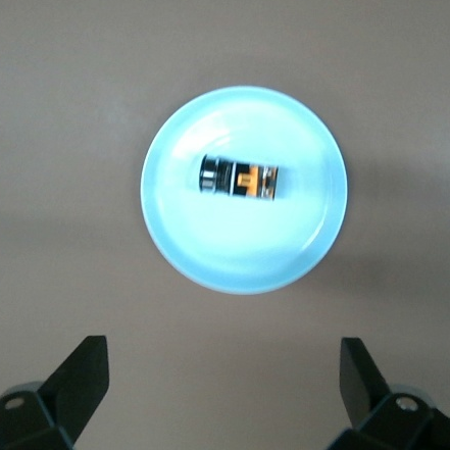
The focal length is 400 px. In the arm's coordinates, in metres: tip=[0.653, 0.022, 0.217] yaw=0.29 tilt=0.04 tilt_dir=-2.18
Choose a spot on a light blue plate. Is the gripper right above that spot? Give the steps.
Light blue plate: at (238, 245)
Going straight down, the gripper lands at: (245, 250)
Gap right in the image ≈ -0.007 m
Gap up in the image ≈ 0.005 m
Image right, in the arm's axes = (cos(yaw), sin(yaw)) = (cos(0.29), sin(0.29)) = (0.958, 0.286)
Image up, in the arm's axes = (-sin(yaw), cos(yaw)) = (-0.286, 0.958)
Move = gap right · image right + gap up · image up = -0.007 · (0.958, 0.286) + 0.005 · (-0.286, 0.958) = (-0.008, 0.003) m
New position = tip + move = (0.653, 0.022) + (-0.008, 0.003) = (0.645, 0.025) m
Distance to move = √((-0.008)² + 0.003²) = 0.009 m
Lined up (within 0.02 m)? 0.009 < 0.02, so yes
